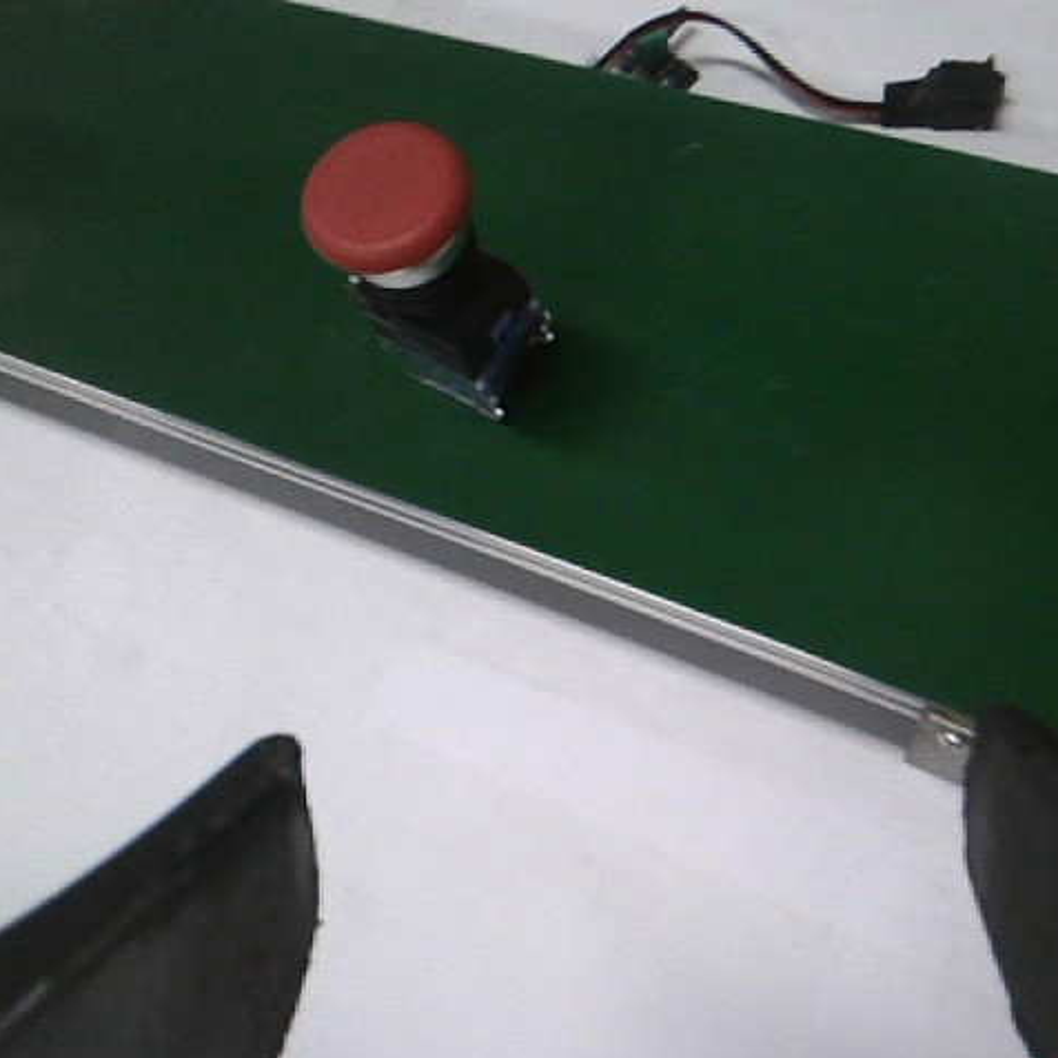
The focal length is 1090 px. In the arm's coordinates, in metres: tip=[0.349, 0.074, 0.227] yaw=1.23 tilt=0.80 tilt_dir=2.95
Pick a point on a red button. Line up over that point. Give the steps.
Red button: pixel (389, 194)
Going straight down, the gripper lands at: (766, 928)
Error right in the image ~ -0.063 m
Error up in the image ~ 0.142 m
Image right, in the arm's axes = (cos(yaw), sin(yaw)) = (cos(1.23), sin(1.23)) = (0.334, 0.942)
Image up, in the arm's axes = (-sin(yaw), cos(yaw)) = (-0.942, 0.334)
Move = error right * image right + error up * image up = -0.063 * (0.334, 0.942) + 0.142 * (-0.942, 0.334) = (-0.155, -0.012) m
New position = tip + move = (0.349, 0.074) + (-0.155, -0.012) = (0.194, 0.062) m
Length of the move = sqrt((-0.155)**2 + (-0.012)**2) = 0.155 m
Lined up before moving (within 0.02 m)? 0.155 >= 0.02, so no
